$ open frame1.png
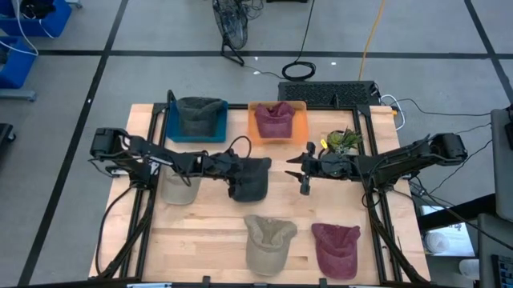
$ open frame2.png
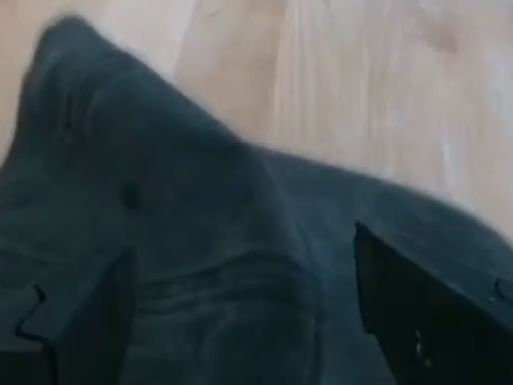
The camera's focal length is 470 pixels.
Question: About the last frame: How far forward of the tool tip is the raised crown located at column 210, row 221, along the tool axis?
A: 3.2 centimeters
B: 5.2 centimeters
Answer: B

